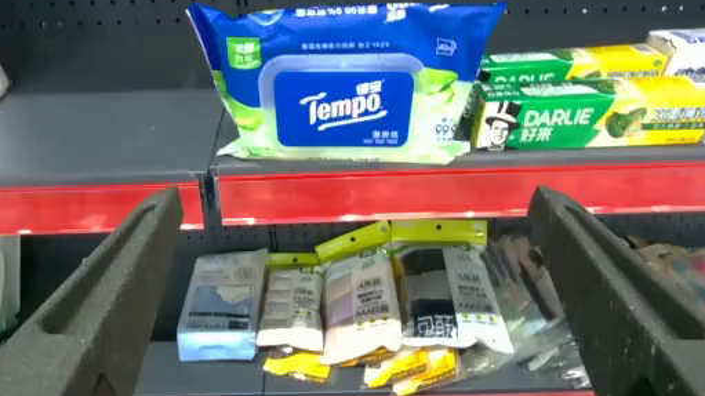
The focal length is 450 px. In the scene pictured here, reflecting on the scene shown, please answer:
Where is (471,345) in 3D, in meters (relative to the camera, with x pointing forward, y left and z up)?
(0.616, -0.156, -0.198)

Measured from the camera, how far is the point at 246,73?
31.4 centimetres

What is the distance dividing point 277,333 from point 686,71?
56.9cm

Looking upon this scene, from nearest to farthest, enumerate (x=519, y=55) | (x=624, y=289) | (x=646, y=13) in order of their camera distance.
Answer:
(x=624, y=289) → (x=519, y=55) → (x=646, y=13)

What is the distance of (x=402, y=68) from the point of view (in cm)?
31.2

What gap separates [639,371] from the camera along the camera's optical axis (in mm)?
86

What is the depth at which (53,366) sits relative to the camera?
6.9 centimetres

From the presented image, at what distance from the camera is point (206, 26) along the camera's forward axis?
0.303 m

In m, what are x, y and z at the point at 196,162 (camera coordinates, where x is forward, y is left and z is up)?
(0.372, 0.132, 0.030)

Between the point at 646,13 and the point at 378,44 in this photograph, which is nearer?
the point at 378,44

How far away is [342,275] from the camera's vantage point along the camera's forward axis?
72.3 cm

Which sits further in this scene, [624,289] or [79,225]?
[79,225]

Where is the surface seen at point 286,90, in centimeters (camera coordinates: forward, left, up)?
(31.6, 4.7, 7.4)

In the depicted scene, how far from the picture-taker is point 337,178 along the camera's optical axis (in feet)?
1.160

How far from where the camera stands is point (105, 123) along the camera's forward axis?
419mm

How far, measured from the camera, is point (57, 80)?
0.487 m

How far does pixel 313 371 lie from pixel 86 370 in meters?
0.636

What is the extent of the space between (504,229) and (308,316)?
383 millimetres

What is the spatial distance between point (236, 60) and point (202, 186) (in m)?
0.112

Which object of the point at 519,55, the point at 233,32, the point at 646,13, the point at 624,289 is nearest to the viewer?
the point at 624,289

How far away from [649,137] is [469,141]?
143mm

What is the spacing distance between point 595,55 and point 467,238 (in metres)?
0.389

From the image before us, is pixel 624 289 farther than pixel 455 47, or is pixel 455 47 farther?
pixel 455 47
